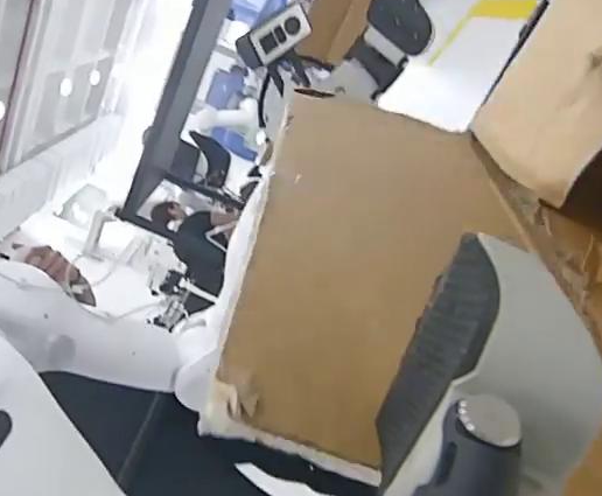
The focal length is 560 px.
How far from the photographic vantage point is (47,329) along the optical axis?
70.3 cm

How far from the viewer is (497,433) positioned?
76mm

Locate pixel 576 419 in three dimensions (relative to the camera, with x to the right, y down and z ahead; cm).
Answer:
(3.6, 2.3, 8.4)

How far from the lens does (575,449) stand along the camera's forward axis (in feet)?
0.28

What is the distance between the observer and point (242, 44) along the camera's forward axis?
52.8 cm

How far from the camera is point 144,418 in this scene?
922 millimetres

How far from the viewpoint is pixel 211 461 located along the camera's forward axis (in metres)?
0.95

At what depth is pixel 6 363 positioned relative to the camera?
21.39 inches

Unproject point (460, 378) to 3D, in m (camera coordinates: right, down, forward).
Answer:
(0.021, 0.019, 0.085)

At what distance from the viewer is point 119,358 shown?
0.75m

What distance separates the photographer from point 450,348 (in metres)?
0.09

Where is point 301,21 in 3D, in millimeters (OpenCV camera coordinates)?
(1, -211, 534)
